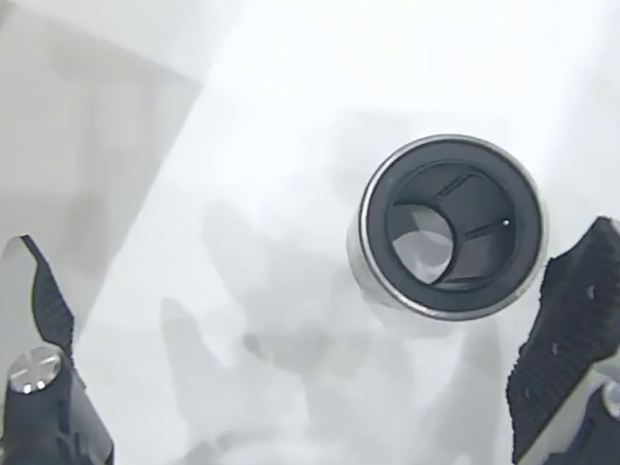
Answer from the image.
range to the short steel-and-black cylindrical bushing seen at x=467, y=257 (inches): 6
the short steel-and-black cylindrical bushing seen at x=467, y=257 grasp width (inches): 2
